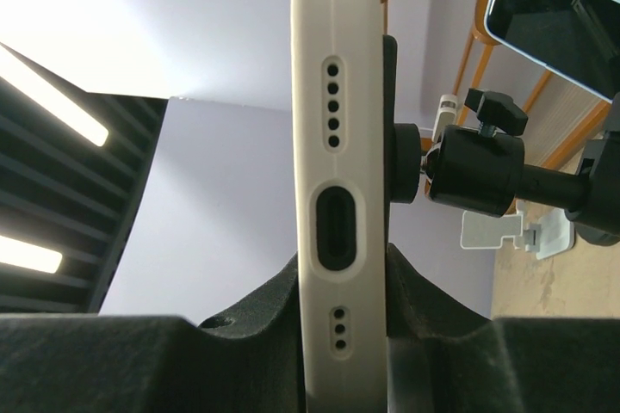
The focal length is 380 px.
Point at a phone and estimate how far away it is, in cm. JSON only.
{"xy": [337, 52], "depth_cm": 7.2}
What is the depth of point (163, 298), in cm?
90.6
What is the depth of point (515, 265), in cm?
68.0
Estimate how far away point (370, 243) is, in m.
0.078
